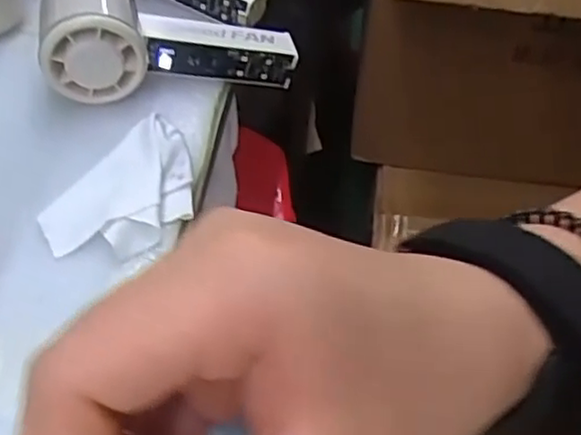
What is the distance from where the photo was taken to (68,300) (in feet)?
1.090

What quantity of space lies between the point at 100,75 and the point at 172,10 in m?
0.113

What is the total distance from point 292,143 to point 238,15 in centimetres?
37.6

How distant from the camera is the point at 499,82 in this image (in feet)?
2.425

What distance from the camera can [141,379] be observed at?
126mm

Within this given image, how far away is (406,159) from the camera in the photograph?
2.811ft

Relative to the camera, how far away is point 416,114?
0.785 m

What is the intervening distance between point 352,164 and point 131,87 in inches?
19.13

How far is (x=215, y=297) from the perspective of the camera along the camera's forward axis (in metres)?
0.128

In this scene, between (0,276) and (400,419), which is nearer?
(400,419)

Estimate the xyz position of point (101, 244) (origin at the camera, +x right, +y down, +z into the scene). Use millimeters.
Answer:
(-93, 13, 349)

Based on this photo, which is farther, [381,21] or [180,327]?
[381,21]

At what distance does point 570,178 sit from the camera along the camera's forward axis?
2.780 ft

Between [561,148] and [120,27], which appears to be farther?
[561,148]

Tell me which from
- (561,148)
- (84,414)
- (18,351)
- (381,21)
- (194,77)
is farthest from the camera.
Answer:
(561,148)

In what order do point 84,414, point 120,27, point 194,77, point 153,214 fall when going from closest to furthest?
1. point 84,414
2. point 153,214
3. point 120,27
4. point 194,77

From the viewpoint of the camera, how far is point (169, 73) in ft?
1.427

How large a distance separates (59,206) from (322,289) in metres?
0.256

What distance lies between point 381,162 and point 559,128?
207mm

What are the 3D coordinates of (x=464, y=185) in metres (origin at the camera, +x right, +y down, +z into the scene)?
(0.212, -0.039, 0.864)

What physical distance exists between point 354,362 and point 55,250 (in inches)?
9.64

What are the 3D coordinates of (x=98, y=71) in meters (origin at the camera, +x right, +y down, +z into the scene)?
(-0.109, -0.083, 0.405)

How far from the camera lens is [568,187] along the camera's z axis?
2.794ft
